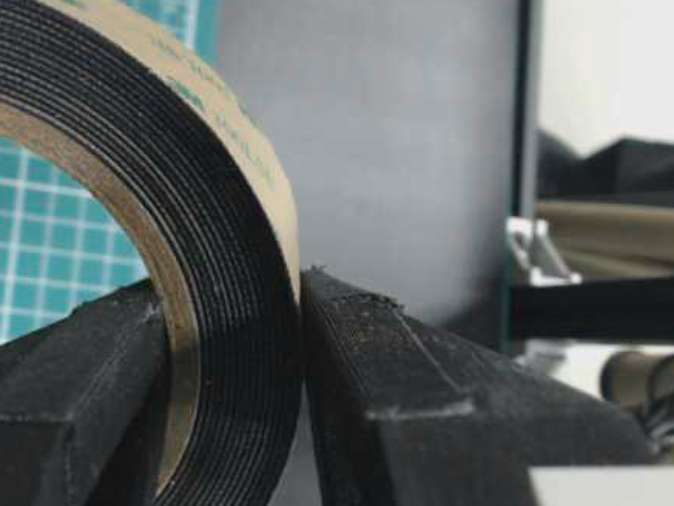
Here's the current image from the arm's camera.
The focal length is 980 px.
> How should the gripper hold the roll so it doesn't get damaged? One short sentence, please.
Pinch it across the ring wall firmly enough to keep it from slipping, but not so hard that the core gets crushed.
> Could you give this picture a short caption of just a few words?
Gripper holding a roll of tape
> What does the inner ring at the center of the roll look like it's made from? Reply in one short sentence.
It looks like brown cardboard.
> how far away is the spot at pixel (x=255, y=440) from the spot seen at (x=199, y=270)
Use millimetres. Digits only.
27
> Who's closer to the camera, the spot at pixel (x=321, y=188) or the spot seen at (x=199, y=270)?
spot seen at (x=199, y=270)
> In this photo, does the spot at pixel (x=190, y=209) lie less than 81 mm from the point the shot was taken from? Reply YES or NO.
NO
